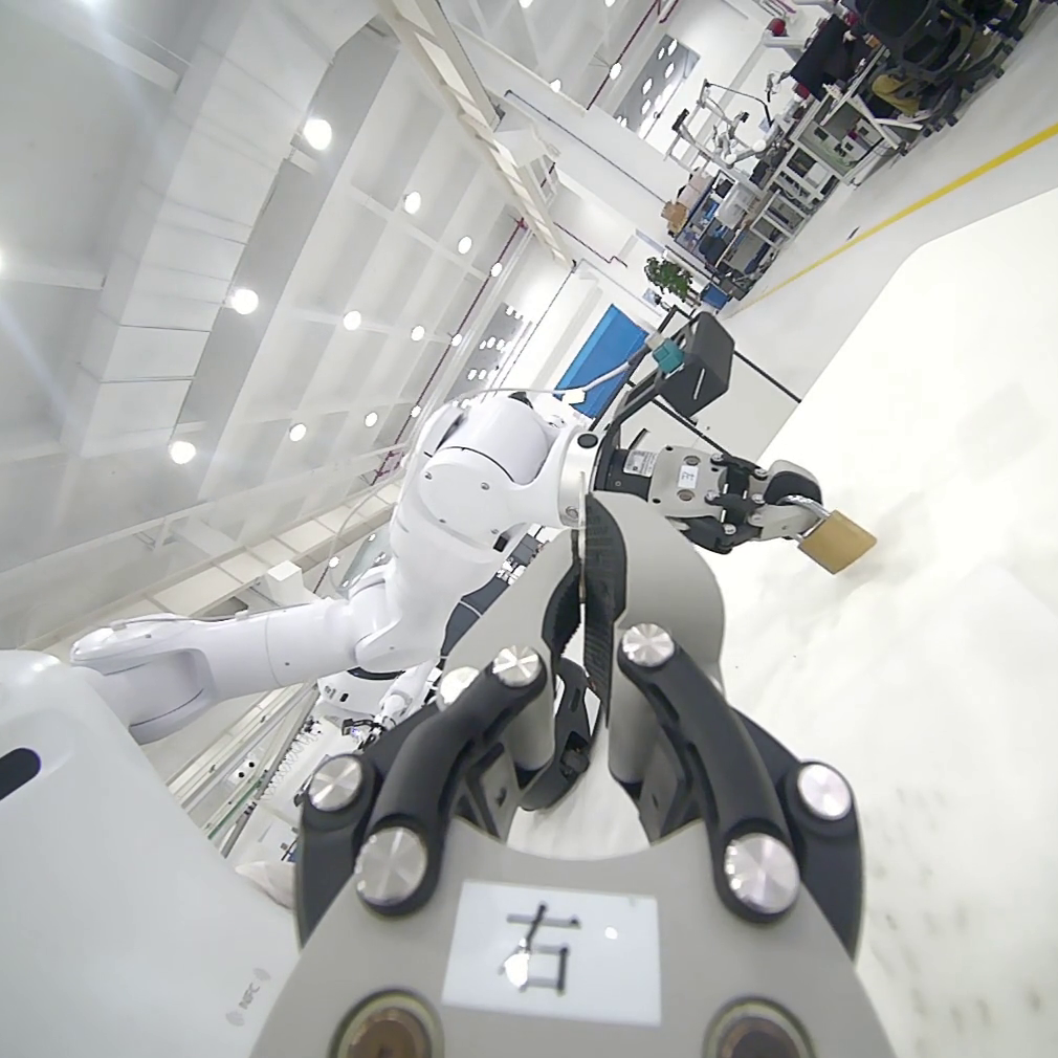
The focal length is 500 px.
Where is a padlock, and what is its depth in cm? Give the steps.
Position in the image: (834, 543)
Opposite edges: (805, 553), (836, 511)
Apparent size = √((836 − 805)² + (553 − 511)²) = 52 px
Actual size ≈ 3.6 cm
Distance = focal length × actual size ÷ apparent size = 500 × 3.6 ÷ 52 = 34.6 cm
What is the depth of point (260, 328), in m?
3.769
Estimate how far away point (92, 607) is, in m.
3.884
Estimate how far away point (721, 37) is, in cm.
507.4
